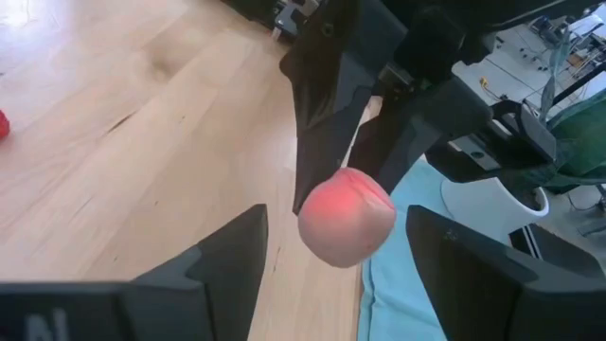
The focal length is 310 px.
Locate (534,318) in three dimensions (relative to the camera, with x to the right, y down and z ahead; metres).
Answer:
(0.037, 0.024, 0.048)

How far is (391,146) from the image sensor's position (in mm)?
139

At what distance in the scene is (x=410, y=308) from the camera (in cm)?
28.0

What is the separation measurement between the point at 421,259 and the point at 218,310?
5.6 centimetres

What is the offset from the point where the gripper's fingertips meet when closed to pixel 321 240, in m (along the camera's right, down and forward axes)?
(-0.004, 0.005, -0.007)

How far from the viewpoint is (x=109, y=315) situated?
3.8 centimetres

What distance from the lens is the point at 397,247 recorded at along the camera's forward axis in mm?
316

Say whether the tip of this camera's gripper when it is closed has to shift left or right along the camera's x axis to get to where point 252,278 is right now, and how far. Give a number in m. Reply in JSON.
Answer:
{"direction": "left", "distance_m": 0.024}

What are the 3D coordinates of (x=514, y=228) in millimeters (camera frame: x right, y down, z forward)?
(262, 74, 376)

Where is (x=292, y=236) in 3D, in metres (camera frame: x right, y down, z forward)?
(-0.008, 0.059, 0.270)

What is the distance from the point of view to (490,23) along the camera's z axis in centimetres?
13.2

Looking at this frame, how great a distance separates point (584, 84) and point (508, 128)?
4.267 metres

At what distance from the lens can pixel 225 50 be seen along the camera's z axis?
1.248ft

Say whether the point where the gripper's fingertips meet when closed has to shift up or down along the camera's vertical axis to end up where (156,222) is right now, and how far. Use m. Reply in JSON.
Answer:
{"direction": "down", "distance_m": 0.020}

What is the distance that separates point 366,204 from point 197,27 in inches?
14.50

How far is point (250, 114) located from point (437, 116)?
0.759 feet

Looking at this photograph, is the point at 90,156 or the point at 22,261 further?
the point at 90,156

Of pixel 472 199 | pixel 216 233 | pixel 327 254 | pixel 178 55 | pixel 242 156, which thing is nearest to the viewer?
pixel 216 233

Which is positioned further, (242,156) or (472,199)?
(472,199)

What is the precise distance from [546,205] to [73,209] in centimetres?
47.6

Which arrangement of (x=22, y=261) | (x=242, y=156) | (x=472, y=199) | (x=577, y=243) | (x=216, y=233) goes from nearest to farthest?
(x=216, y=233) < (x=22, y=261) < (x=242, y=156) < (x=472, y=199) < (x=577, y=243)

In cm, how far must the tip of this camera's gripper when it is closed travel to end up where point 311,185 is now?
2.0

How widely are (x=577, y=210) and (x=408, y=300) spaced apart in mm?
3378

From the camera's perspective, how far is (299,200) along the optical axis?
0.124 metres

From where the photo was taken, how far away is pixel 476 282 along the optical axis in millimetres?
62

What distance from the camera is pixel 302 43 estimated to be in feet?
0.510

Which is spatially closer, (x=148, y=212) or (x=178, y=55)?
(x=148, y=212)
